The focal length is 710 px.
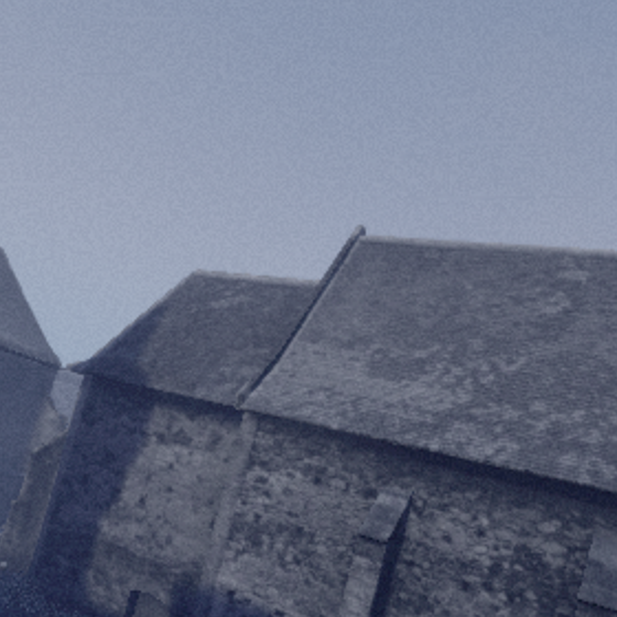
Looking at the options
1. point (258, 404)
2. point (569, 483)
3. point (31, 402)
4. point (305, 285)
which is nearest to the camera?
point (569, 483)

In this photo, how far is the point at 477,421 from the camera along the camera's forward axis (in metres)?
16.1

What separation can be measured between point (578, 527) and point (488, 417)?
2.94 m

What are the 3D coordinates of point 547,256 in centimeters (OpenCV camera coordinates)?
(631, -128, 2009)

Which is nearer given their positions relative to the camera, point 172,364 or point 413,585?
point 413,585

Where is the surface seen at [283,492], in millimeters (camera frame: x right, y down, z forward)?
(-690, 4586, 17082)

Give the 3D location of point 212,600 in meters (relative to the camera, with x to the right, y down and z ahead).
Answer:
(-2.43, 7.32, 16.89)

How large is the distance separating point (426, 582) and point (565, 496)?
3.38m

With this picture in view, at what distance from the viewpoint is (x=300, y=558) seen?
1637 cm

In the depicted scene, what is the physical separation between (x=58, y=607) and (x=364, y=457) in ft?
34.3

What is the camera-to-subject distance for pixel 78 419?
21783 mm

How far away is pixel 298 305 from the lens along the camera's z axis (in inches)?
878

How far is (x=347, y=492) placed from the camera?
16457 mm

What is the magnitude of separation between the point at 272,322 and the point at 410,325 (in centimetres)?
456

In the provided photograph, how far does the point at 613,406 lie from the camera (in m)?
15.9

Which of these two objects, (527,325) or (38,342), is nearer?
(527,325)

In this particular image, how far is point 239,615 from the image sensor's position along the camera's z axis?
1650cm

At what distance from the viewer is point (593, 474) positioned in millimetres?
14333

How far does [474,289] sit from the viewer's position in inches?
777

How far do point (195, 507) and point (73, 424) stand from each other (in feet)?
20.8

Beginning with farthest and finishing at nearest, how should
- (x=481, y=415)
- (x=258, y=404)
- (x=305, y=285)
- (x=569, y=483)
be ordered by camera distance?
1. (x=305, y=285)
2. (x=258, y=404)
3. (x=481, y=415)
4. (x=569, y=483)

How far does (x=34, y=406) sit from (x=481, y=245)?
20.6m

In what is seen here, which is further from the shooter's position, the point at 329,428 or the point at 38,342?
the point at 38,342
